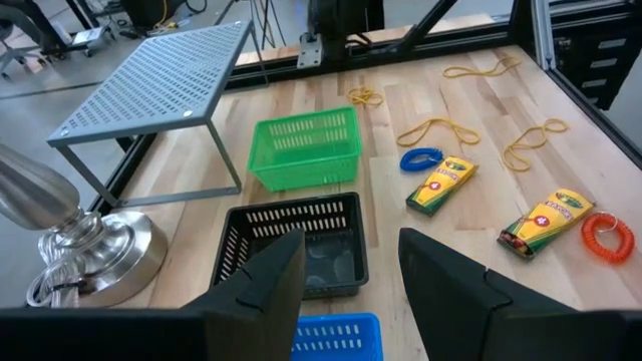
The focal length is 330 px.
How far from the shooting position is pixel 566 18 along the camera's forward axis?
630mm

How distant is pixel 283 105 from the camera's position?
62.8 centimetres

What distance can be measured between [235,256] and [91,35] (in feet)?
15.608

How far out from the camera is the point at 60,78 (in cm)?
354.5

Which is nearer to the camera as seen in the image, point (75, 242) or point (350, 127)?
point (75, 242)

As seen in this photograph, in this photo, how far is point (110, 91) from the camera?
48.3cm

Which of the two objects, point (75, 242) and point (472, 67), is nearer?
point (75, 242)

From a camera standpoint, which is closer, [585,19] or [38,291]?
[38,291]

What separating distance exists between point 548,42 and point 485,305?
2.242 ft

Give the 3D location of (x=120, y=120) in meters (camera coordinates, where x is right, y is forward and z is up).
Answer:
(-0.259, 0.411, 0.080)

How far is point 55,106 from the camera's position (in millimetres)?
3037

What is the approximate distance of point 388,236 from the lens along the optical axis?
0.383 metres

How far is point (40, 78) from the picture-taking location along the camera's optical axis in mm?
3651

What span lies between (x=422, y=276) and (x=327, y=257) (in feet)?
0.972

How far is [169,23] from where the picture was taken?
3928mm

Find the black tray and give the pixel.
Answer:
(332,259)

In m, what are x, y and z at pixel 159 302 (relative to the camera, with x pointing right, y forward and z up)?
(-0.189, 0.372, -0.137)

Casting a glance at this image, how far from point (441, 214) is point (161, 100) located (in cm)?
39.0
